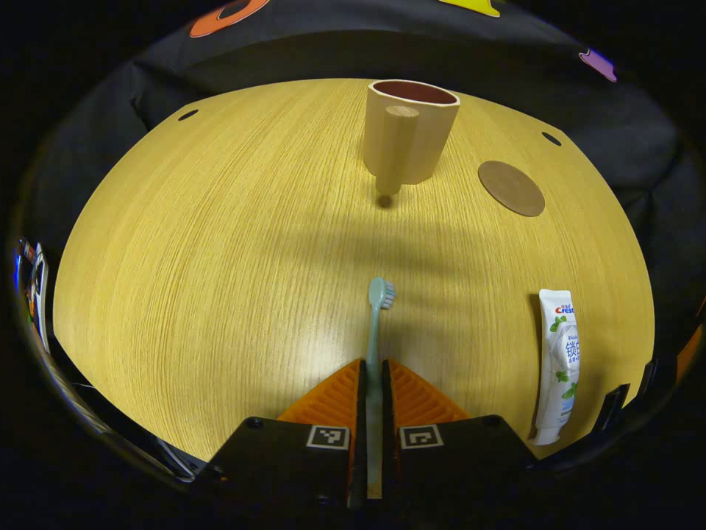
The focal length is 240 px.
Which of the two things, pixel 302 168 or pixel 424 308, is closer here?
pixel 424 308

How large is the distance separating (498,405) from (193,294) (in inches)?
10.35

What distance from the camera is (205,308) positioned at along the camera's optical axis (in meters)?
0.158

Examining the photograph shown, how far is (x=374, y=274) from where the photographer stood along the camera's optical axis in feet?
0.557

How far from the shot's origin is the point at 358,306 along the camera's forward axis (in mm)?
160

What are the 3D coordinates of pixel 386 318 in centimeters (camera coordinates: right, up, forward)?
(2.3, -4.2, 15.6)

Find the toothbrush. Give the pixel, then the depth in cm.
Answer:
(380, 294), 15.6 cm

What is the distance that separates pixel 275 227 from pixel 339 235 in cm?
5.5

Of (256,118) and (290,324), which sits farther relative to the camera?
(256,118)

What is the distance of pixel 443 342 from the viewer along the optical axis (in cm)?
14.7

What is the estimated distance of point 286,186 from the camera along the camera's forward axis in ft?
0.682

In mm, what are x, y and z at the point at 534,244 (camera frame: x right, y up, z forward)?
(178, 25, 181)

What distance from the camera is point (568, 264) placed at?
0.171m

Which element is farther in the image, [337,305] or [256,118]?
[256,118]

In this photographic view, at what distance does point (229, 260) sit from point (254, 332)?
7.0 centimetres

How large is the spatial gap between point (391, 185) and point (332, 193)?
0.193 feet

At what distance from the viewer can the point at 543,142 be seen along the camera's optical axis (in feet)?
0.915

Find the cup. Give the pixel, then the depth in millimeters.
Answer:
(411,132), 123 millimeters

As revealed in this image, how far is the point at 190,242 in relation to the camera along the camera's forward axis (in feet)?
0.599
